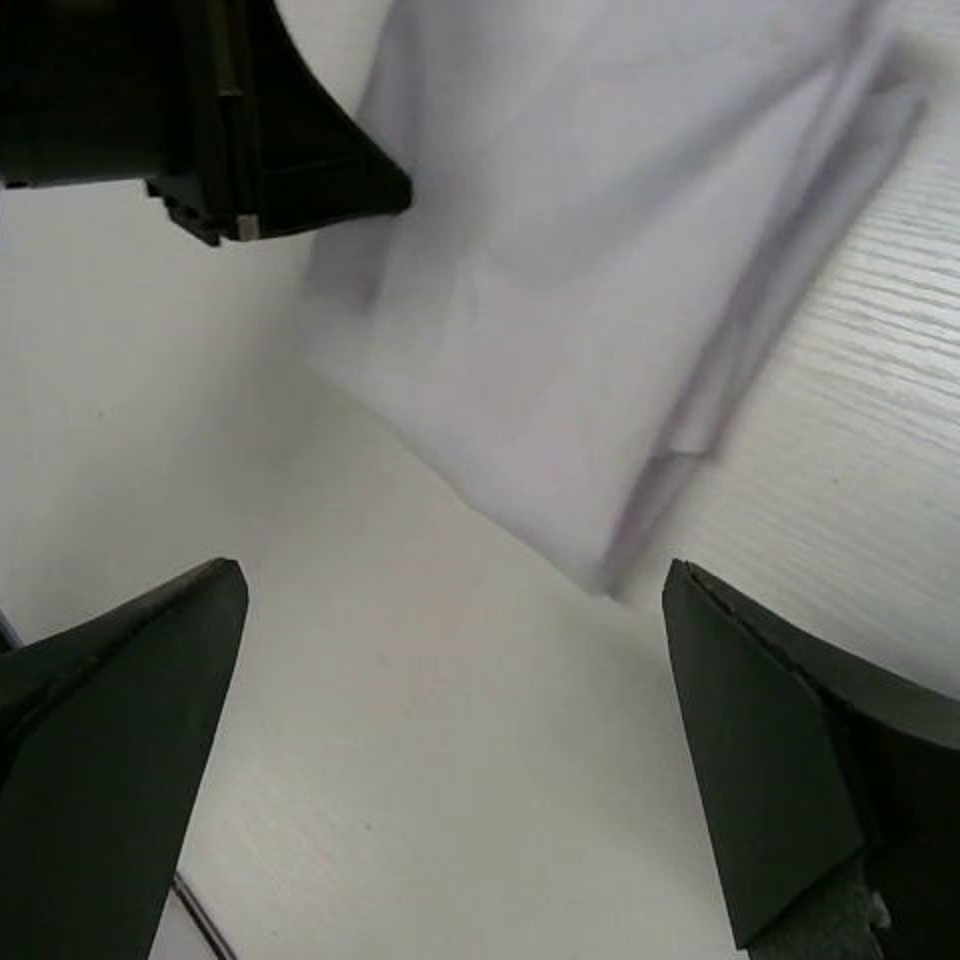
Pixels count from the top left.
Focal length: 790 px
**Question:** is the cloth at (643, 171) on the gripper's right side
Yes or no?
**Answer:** yes

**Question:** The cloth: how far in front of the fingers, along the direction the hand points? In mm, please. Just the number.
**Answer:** 184

